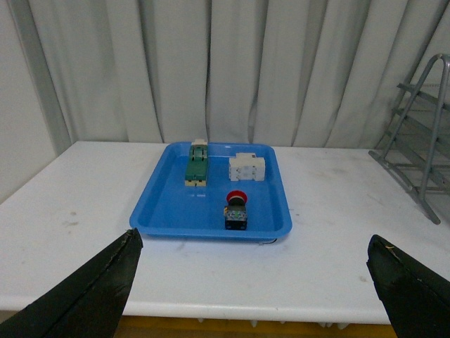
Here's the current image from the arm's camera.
the blue tray seen at 165,212 sideways distance from gripper (centimetres): left 11.8
tool tip to the button seen at 237,210 (centimetres): 37.3
TCP to the blue tray seen at 165,212 along tool axis (centimetres): 33.5
